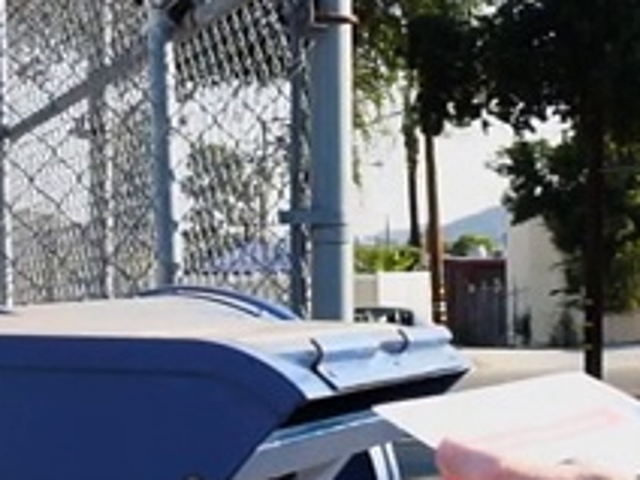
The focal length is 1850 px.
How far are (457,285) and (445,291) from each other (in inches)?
18.1

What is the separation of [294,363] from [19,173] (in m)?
4.45

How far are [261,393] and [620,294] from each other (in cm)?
3443

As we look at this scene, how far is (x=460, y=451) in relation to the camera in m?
1.51

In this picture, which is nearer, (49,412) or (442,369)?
(49,412)

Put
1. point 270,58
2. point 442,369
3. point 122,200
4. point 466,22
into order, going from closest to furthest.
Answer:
1. point 442,369
2. point 270,58
3. point 122,200
4. point 466,22

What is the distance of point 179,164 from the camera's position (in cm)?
387

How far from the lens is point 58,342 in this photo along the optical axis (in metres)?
1.60

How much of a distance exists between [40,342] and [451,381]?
53 cm

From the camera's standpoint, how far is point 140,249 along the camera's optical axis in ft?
13.9

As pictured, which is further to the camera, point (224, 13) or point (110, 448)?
point (224, 13)

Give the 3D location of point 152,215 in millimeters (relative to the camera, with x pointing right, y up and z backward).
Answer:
(-354, 51, -3934)

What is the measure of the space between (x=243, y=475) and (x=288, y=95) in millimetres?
1846

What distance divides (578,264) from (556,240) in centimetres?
59

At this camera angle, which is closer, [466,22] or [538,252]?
[466,22]

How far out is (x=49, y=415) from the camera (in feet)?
5.28

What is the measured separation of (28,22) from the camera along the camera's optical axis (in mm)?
5464

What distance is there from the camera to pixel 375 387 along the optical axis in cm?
179

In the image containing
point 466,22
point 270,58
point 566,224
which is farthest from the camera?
point 566,224

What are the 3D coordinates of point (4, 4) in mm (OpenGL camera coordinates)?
(-963, 720, -5668)

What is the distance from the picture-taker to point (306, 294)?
10.9 feet

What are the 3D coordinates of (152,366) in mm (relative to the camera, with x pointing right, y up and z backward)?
(-140, -106, -1565)

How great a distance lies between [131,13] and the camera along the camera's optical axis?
166 inches
